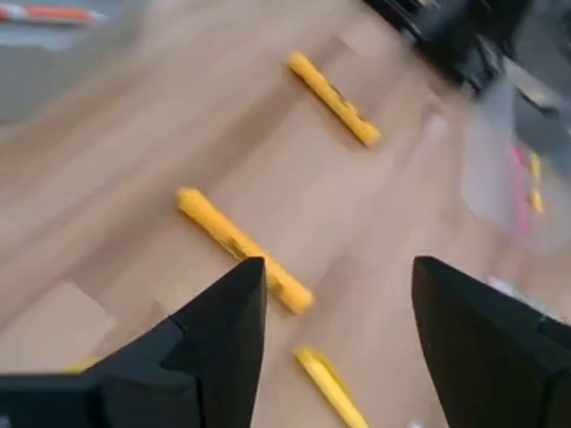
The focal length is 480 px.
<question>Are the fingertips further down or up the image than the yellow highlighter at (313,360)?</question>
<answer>up</answer>
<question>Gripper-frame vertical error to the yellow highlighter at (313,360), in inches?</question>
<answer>down by 6.3 in</answer>
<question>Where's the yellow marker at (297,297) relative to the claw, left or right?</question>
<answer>left</answer>
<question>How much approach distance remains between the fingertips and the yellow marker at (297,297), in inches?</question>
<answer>approximately 7.9 in</answer>
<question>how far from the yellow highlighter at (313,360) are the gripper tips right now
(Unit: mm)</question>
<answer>approximately 235 mm</answer>
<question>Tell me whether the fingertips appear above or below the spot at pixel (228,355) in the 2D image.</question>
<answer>above</answer>
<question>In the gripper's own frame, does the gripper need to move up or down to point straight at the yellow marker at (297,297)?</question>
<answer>down</answer>
